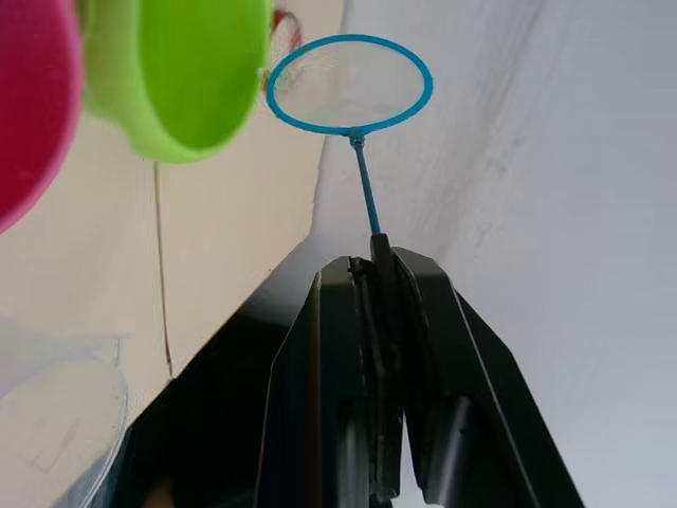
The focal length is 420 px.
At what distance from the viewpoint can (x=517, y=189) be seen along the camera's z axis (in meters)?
0.673

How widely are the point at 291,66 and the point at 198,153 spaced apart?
0.233 ft

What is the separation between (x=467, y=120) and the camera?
2.148 feet

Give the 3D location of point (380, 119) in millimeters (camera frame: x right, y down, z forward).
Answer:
(19, -61, 193)

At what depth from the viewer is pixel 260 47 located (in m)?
0.245

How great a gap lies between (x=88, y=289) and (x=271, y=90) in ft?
0.644

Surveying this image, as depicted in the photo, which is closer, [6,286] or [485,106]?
[6,286]

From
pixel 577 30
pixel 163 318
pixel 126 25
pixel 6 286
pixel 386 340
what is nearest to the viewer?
pixel 386 340

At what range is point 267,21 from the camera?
9.38 inches

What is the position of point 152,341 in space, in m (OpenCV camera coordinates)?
(-0.175, 0.085, 0.387)

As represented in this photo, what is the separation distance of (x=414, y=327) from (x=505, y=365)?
0.015 m

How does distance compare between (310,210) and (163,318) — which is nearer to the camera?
(163,318)

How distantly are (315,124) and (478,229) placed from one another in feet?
1.909

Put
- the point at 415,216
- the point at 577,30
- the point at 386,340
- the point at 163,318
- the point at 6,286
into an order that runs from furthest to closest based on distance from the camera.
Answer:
the point at 415,216
the point at 577,30
the point at 163,318
the point at 6,286
the point at 386,340

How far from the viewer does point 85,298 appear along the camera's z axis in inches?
11.15

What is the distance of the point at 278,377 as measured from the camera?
6.2 cm

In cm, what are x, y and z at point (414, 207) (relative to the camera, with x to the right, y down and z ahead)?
(13.7, -7.7, 75.4)

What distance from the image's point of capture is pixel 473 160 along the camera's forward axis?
68.0 cm

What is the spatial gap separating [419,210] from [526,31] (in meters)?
0.317

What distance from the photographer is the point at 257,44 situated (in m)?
0.244

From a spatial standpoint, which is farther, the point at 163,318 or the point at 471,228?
the point at 471,228

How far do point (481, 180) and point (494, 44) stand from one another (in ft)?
0.671

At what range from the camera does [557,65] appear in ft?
1.888
